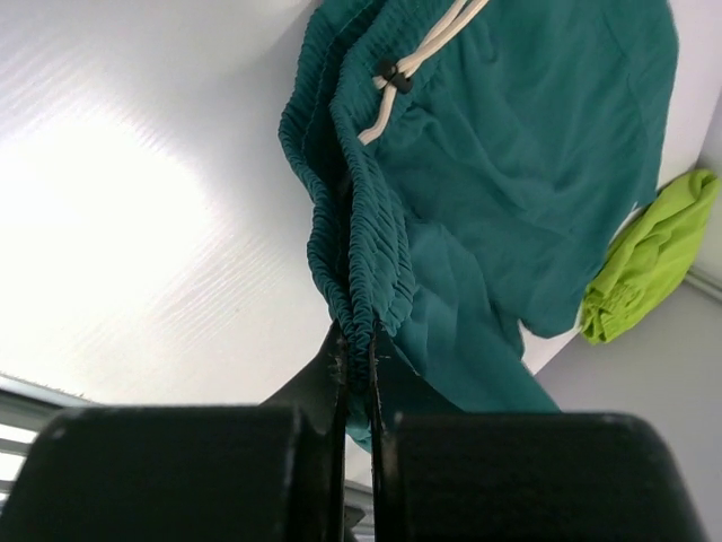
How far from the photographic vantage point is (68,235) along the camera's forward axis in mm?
210

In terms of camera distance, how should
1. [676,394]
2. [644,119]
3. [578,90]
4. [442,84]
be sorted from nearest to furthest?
1. [442,84]
2. [578,90]
3. [644,119]
4. [676,394]

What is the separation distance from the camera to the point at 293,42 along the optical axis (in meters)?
0.219

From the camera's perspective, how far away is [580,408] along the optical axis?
82.7cm

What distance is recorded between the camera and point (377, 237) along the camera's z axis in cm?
15.4

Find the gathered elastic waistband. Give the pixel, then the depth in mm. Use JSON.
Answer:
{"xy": [359, 296], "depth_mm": 133}

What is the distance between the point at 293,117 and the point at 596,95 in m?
0.308

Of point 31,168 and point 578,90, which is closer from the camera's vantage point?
point 31,168

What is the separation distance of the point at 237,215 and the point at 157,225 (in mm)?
44

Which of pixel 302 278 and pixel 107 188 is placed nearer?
pixel 107 188

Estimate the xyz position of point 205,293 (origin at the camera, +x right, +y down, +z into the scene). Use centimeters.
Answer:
(-10.2, 1.9, 27.5)

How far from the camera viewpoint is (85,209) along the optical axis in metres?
0.208

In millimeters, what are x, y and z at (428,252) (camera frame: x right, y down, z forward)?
(47, -8, 344)

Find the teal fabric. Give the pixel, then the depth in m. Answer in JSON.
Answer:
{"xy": [530, 147], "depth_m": 0.369}

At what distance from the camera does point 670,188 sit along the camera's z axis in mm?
657

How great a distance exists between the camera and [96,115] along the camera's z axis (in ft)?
0.620

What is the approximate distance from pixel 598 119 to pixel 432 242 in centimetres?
21.3

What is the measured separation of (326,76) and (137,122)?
93 millimetres

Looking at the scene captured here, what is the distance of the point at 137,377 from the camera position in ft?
0.925
